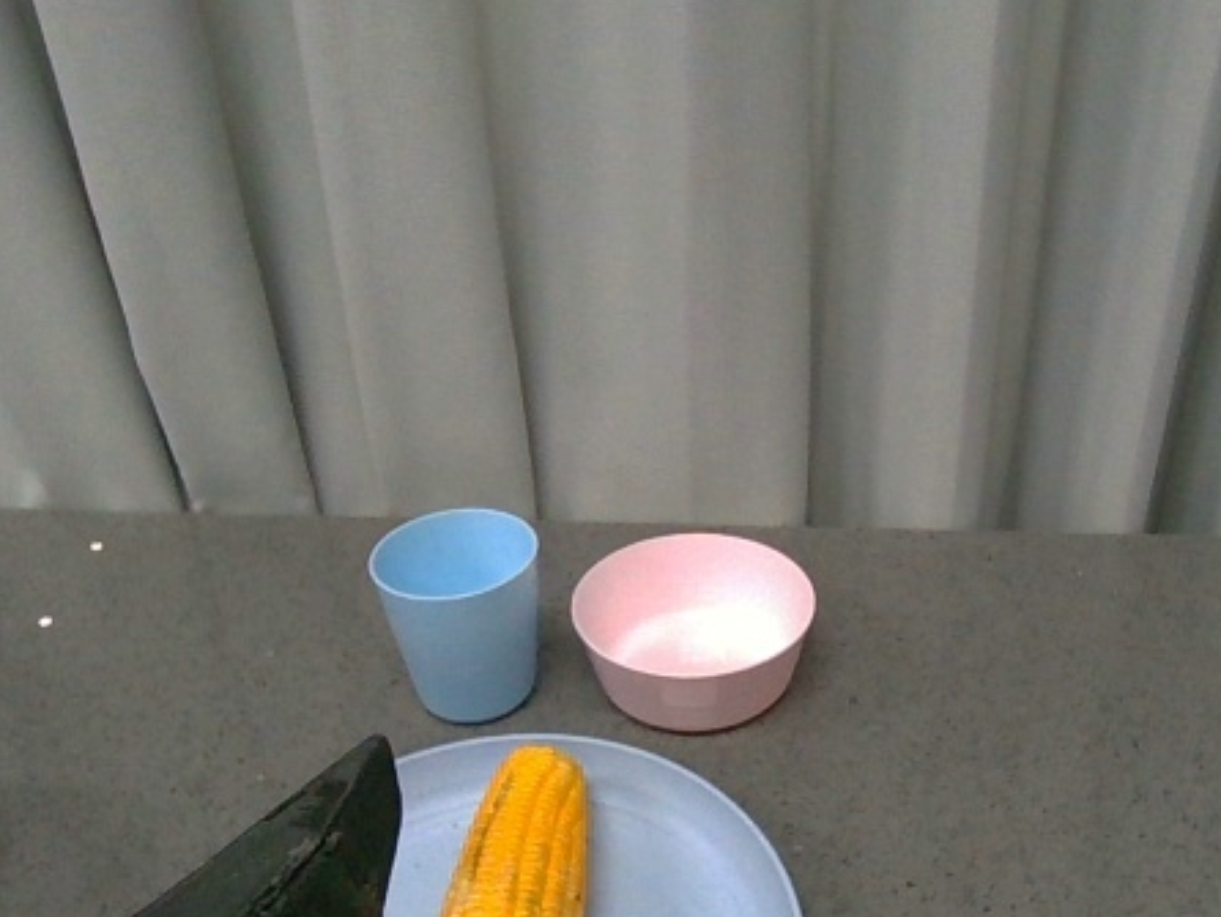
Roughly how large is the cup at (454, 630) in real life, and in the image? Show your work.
Physical size: about 10.2 cm
Edges: (454, 510), (454, 721)
Size in the image = 721 - 510 = 211 px
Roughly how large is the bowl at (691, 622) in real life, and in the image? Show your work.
Physical size: about 11.3 cm
Edges: (579, 633), (806, 633)
Size in the image = 806 - 579 = 227 px
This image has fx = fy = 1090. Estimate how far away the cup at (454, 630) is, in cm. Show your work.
Depth = focal length * physical size / size in the image = 1090 * 10.2 / 211 = 52.7 cm
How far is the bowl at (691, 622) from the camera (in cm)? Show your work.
Depth = focal length * physical size / size in the image = 1090 * 11.3 / 227 = 54.3 cm
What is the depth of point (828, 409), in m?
0.68
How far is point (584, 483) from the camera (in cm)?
69.3
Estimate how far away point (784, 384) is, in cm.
65.0
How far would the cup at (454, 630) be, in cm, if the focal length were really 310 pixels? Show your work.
Depth = focal length * physical size / size in the image = 310 * 10.2 / 211 = 15.0 cm
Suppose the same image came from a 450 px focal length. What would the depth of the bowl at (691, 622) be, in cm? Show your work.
Depth = focal length * physical size / size in the image = 450 * 11.3 / 227 = 22.4 cm
